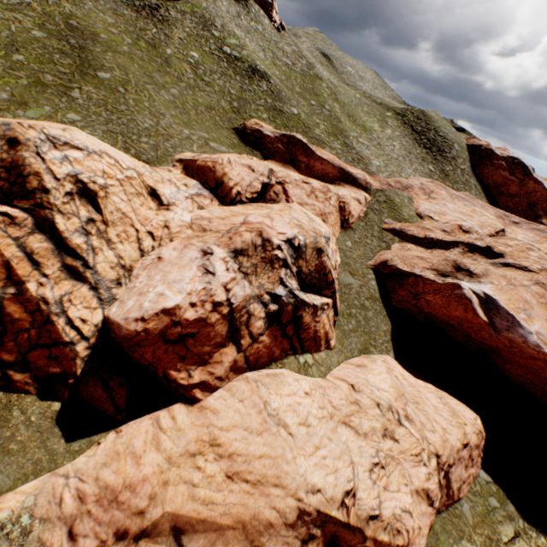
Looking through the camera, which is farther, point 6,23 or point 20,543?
point 6,23

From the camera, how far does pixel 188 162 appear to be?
2370cm

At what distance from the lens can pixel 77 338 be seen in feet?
42.6

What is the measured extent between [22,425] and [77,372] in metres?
2.72

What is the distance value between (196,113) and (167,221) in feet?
59.7

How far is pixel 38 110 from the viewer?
70.0ft

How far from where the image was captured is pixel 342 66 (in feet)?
233

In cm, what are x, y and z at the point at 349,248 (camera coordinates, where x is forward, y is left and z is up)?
(2848, -797, 263)

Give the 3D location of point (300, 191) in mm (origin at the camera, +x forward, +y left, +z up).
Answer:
(26766, -2635, 7988)

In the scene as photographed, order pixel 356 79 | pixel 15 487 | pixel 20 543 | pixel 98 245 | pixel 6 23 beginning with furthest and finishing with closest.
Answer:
1. pixel 356 79
2. pixel 6 23
3. pixel 98 245
4. pixel 15 487
5. pixel 20 543

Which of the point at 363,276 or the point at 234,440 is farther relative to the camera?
the point at 363,276

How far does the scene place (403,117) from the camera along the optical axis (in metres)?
54.2

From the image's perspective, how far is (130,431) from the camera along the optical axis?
12.8 meters

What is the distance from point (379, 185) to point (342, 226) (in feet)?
37.0

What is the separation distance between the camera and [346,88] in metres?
53.8

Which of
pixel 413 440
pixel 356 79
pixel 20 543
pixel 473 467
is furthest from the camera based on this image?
pixel 356 79

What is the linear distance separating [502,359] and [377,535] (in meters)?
19.5

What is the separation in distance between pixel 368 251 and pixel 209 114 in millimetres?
23640

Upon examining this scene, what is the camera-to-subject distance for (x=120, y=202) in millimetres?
15906

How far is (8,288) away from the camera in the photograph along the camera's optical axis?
11820 millimetres

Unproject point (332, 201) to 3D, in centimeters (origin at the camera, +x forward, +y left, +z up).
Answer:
(2805, -600, 741)

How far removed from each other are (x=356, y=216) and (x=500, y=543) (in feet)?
90.4

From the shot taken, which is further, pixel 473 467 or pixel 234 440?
pixel 473 467
